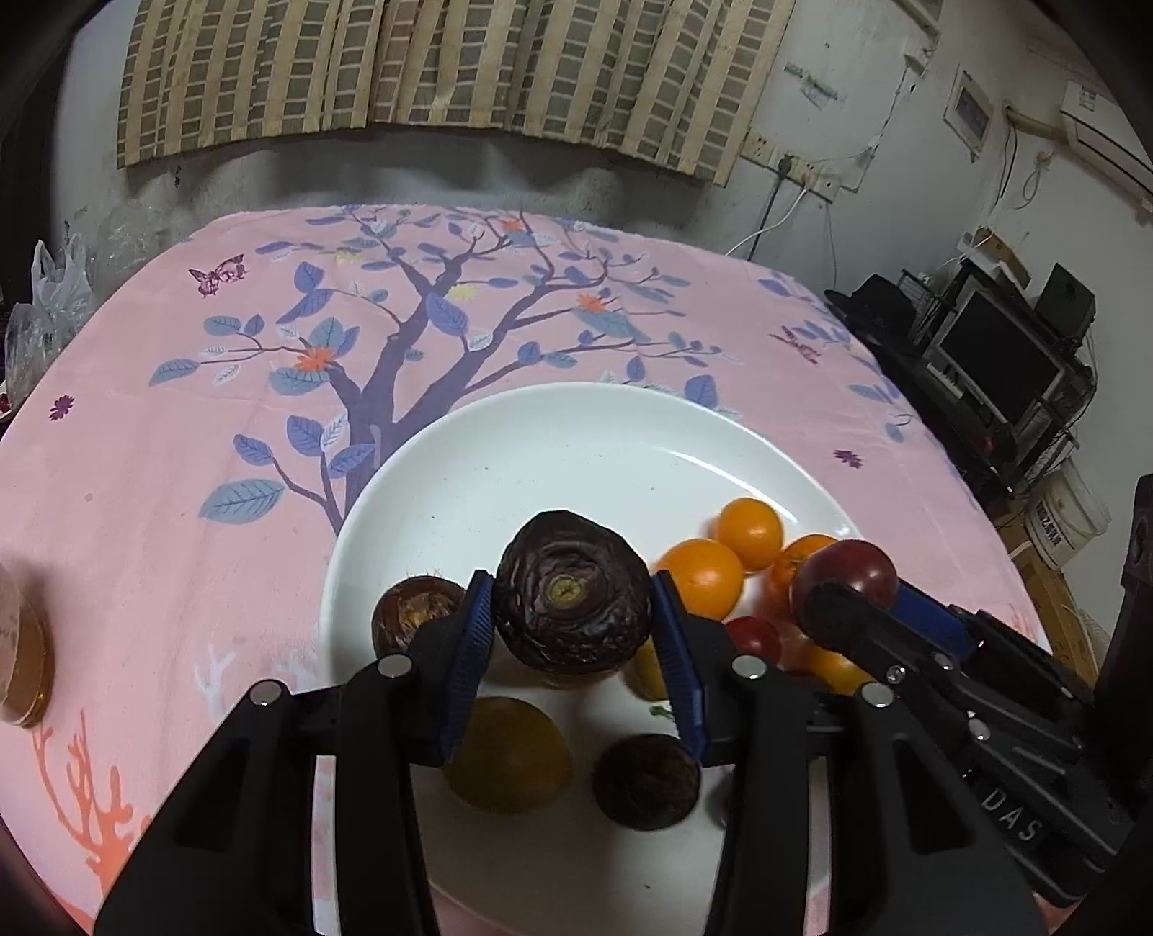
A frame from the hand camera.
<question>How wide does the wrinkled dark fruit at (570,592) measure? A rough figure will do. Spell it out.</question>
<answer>Forty millimetres</answer>
